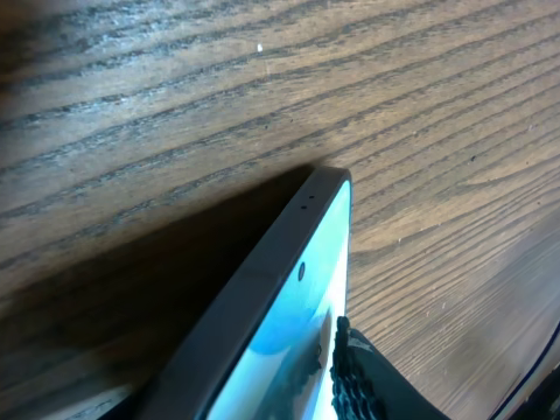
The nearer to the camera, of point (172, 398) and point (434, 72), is point (172, 398).
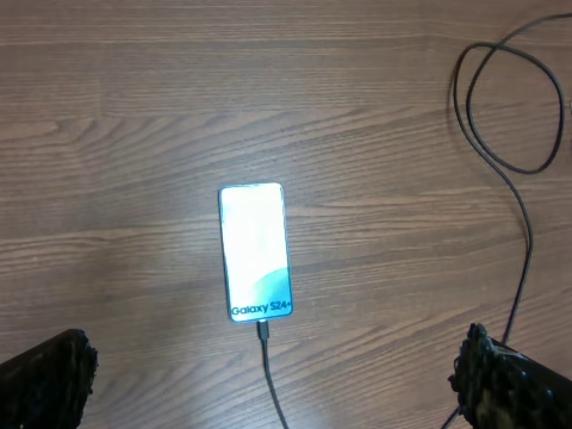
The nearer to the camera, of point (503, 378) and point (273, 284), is point (503, 378).
